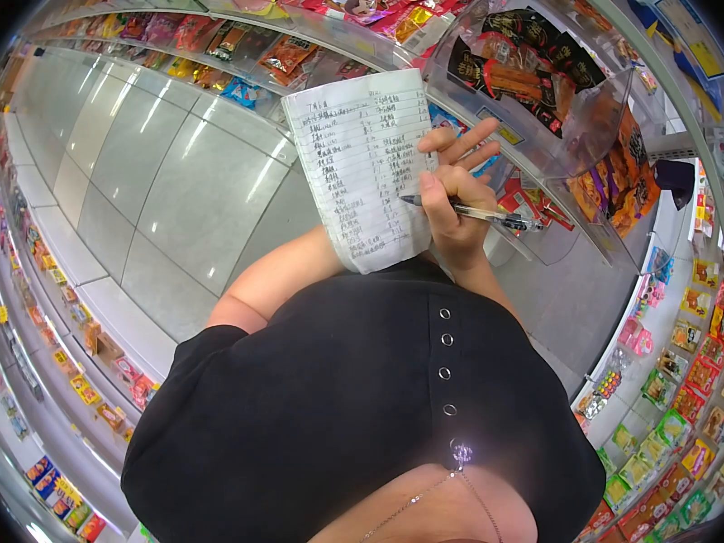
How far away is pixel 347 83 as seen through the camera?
0.204m

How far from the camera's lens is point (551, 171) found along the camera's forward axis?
0.368 m

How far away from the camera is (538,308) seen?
4.191ft

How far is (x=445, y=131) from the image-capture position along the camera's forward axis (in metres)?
0.243

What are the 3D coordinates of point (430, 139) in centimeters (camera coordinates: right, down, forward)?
(6.6, -12.9, 24.3)

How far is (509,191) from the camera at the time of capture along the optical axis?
24.51 inches

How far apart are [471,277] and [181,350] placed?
309 mm

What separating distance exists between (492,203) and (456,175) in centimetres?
4.2

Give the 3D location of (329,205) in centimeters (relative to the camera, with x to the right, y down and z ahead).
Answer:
(-3.0, -6.1, 25.2)

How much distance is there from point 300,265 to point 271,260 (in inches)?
1.49

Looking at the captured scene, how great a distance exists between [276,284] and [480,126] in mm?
271

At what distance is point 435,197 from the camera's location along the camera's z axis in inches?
8.80

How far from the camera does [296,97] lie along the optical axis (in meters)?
0.194

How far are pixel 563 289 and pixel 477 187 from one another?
144.4 cm

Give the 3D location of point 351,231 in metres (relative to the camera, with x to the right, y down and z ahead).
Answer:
(-0.010, -0.039, 0.267)

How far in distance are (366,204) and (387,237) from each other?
4.0 centimetres

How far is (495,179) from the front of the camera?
24.83 inches

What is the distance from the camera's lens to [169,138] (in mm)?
1136
